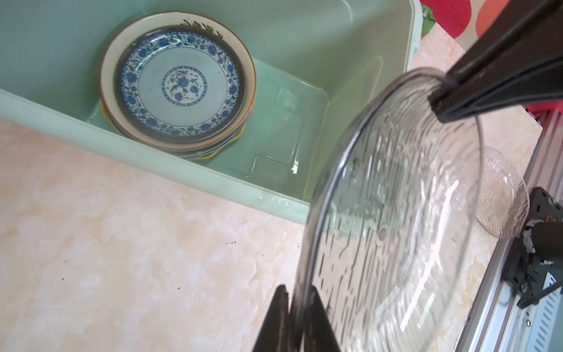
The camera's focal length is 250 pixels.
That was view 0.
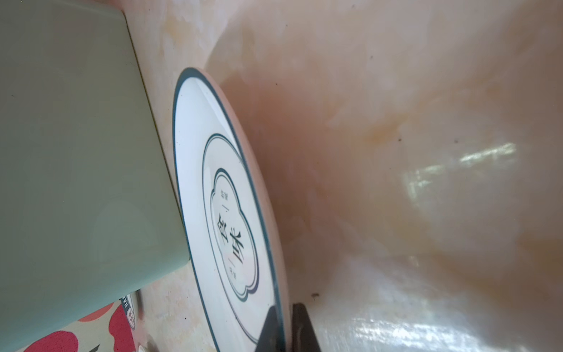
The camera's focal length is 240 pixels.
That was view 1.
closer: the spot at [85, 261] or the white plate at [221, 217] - The white plate at [221, 217]
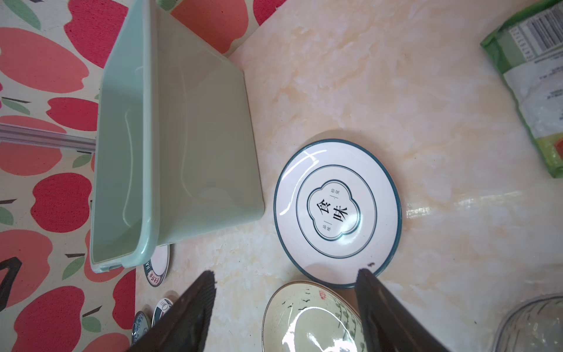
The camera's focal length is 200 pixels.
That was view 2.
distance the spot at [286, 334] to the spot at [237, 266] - 14.3 cm
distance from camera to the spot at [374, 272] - 22.4 cm
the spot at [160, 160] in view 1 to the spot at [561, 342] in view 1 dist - 30.3 cm
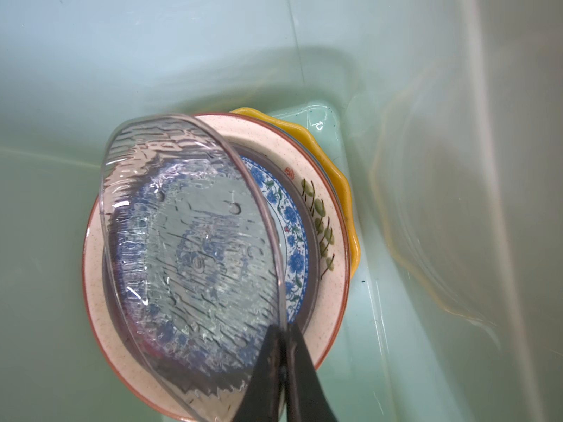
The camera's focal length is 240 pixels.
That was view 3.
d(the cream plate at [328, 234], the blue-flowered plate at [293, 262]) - 3.0 cm
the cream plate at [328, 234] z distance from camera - 14.3 cm
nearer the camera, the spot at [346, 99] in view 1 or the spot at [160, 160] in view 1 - The spot at [346, 99] in view 1
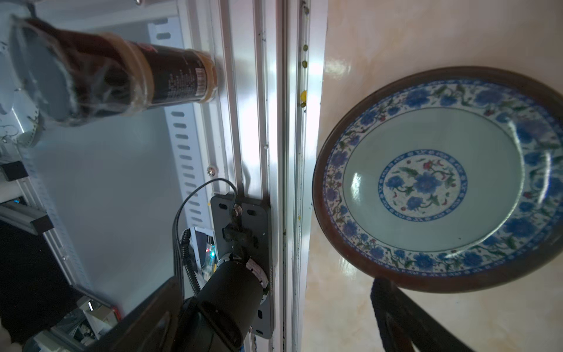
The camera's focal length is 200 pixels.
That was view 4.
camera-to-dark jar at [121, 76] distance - 10.0 cm
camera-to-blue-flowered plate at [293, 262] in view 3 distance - 15.6 cm
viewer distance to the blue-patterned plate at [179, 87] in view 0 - 31.8 cm
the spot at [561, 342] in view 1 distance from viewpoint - 6.6 cm
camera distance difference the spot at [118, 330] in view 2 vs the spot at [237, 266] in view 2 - 28.7 cm
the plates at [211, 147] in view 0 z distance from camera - 30.4 cm
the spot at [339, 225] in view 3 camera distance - 13.9 cm
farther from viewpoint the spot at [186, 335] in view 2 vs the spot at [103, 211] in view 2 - The spot at [103, 211] in view 2
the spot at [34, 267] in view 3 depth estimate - 15.6 cm
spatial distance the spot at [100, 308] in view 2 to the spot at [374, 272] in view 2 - 89.8 cm
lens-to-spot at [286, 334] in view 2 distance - 29.3 cm
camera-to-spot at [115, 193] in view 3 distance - 15.7 cm
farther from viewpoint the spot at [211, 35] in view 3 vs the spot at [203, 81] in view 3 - The spot at [203, 81] in view 3
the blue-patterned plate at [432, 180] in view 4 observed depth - 13.9 cm
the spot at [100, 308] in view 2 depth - 65.6 cm
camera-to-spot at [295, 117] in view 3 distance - 20.7 cm
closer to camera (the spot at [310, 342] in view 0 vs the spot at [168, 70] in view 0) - The spot at [310, 342] in view 0
